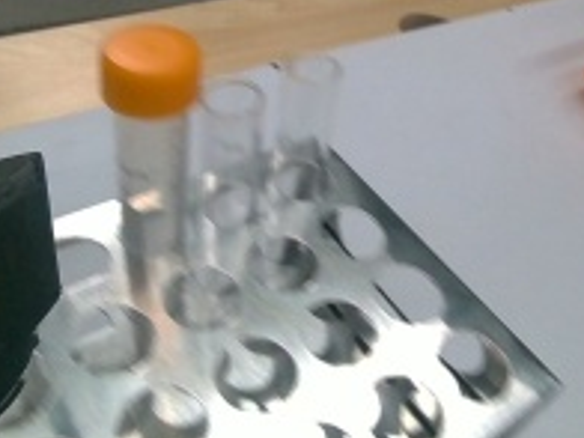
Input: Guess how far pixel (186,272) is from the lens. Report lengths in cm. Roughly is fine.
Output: 16 cm
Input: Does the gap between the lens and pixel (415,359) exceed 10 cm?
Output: Yep
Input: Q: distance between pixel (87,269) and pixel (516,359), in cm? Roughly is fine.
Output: 11 cm
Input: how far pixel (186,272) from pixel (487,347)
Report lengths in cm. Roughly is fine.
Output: 8 cm
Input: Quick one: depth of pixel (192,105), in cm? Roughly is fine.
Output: 14 cm
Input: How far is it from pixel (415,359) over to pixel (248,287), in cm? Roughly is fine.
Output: 4 cm
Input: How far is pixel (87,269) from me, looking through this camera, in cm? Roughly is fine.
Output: 17 cm
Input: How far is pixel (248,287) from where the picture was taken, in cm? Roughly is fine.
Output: 16 cm
